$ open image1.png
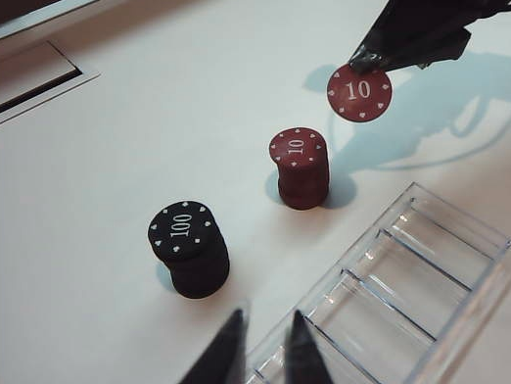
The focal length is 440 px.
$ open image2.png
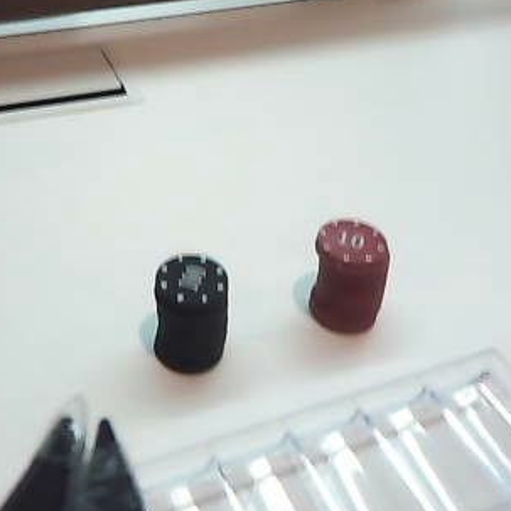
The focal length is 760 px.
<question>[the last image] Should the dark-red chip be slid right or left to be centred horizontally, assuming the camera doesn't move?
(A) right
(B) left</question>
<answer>B</answer>
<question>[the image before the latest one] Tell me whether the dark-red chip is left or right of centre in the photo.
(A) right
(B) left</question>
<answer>A</answer>
